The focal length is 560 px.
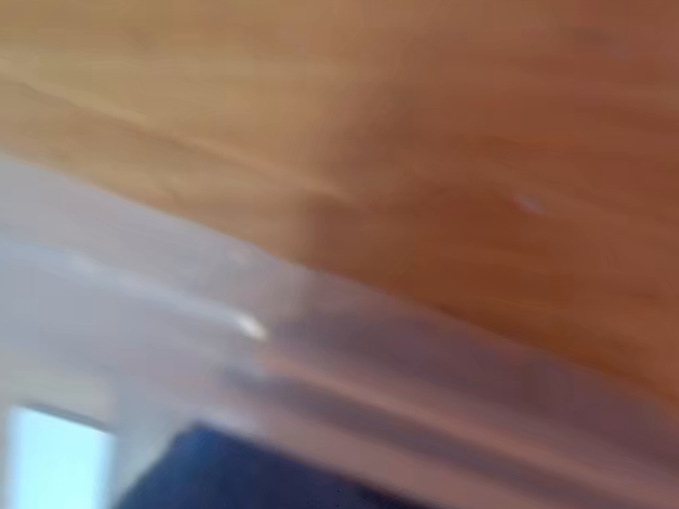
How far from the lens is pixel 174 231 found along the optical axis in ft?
0.343

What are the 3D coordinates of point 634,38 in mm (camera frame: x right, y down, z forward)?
(43, -30, 80)

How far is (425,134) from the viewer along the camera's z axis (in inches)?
3.55

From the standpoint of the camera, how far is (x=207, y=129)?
0.331 ft

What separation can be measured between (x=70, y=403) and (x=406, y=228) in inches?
2.81

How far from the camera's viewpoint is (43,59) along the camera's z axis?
0.108m

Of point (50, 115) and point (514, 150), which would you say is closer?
point (514, 150)

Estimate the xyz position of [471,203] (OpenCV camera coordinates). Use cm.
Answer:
(2.2, -0.8, 8.9)

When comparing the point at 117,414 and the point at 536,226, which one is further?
the point at 117,414

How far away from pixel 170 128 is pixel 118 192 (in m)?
0.014

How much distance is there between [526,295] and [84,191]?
77mm

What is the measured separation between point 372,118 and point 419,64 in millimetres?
10

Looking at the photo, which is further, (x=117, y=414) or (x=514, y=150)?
(x=117, y=414)

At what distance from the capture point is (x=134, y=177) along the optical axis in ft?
0.347

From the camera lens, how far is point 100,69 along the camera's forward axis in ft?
0.345

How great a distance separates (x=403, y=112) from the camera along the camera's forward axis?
91 mm

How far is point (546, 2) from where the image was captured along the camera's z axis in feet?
0.273

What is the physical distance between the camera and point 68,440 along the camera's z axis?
0.383 feet

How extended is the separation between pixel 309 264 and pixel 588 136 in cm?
4.9

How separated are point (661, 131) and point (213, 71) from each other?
7.0cm

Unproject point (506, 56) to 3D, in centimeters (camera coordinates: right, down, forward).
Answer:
(2.6, -2.8, 8.5)
